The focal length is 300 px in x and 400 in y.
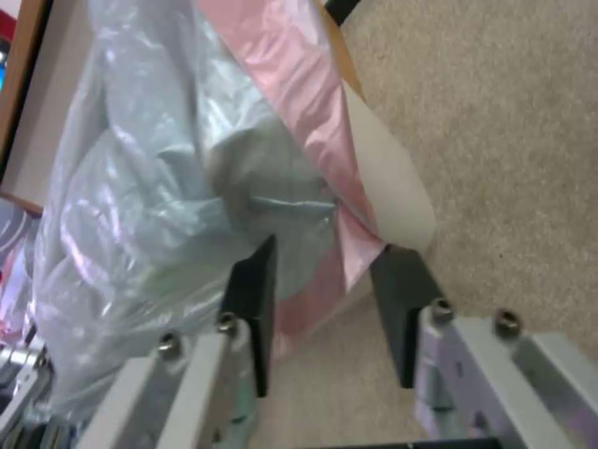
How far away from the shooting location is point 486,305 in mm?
351

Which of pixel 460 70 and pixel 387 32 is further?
pixel 387 32

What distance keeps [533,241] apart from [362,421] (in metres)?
0.270

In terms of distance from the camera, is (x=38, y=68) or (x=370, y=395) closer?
(x=38, y=68)

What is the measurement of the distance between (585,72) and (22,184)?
72.6 centimetres

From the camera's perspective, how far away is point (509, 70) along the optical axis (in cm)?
40.4

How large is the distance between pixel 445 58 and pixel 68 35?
50.5 cm

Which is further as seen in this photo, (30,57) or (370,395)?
(370,395)

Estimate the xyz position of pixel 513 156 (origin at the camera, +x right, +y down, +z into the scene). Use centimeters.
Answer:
(26.5, -6.4, 37.4)

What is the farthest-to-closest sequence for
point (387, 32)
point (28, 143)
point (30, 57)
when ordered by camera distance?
point (387, 32), point (28, 143), point (30, 57)

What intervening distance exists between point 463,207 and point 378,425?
0.801 ft

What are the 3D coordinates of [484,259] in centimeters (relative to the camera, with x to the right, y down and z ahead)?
(22.4, 3.1, 36.5)

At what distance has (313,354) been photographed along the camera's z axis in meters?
0.503

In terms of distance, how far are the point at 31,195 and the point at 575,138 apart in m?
0.708

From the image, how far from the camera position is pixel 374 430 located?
0.401m

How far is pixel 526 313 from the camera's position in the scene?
32.3 centimetres

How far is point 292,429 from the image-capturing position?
49.3cm

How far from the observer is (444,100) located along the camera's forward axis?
0.463m

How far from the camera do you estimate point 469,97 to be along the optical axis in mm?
435

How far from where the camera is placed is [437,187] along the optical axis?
43.3cm

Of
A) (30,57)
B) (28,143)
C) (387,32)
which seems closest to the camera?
(30,57)

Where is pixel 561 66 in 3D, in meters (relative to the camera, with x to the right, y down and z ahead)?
(0.314, -0.143, 0.362)

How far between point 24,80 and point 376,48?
0.545m
